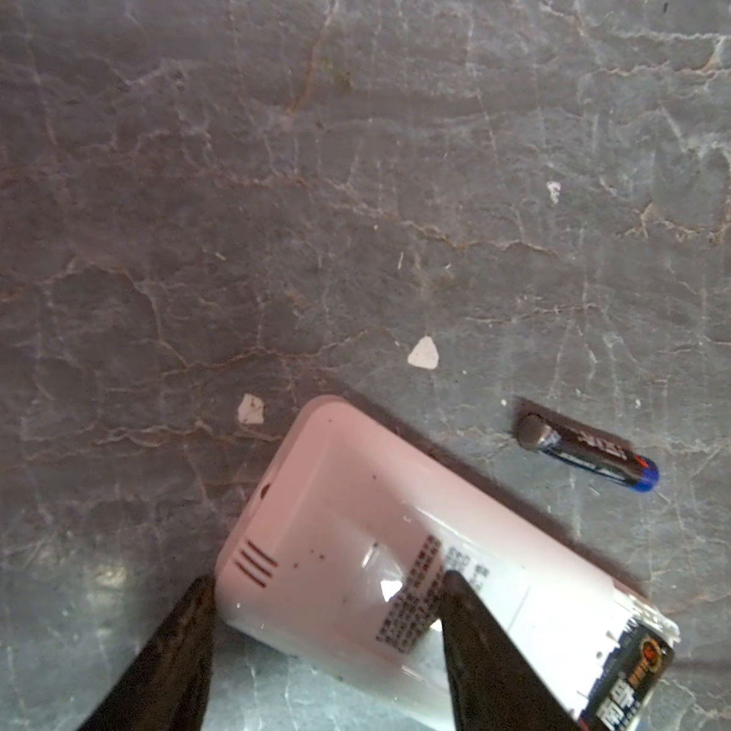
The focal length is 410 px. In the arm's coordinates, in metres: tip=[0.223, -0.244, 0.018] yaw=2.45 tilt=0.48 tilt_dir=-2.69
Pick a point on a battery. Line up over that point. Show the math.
Battery: at (565, 440)
Going straight down, the gripper lands at: (324, 601)
Gap right in the picture ≈ 0.068 m
Gap up in the picture ≈ 0.031 m
Picture right, in the arm's axes = (cos(yaw), sin(yaw)) = (cos(2.45), sin(2.45)) = (-0.770, 0.638)
Picture up, in the arm's axes = (-sin(yaw), cos(yaw)) = (-0.638, -0.770)
Move = gap right × picture right + gap up × picture up = 0.068 × (-0.770, 0.638) + 0.031 × (-0.638, -0.770) = (-0.072, 0.020) m
Goal = tip + move = (0.223, -0.244) + (-0.072, 0.020) = (0.151, -0.224) m
Distance to move = √((-0.072)² + 0.020²) = 0.075 m
Lined up before the move (within 0.02 m)? 0.075 ≥ 0.02, so no
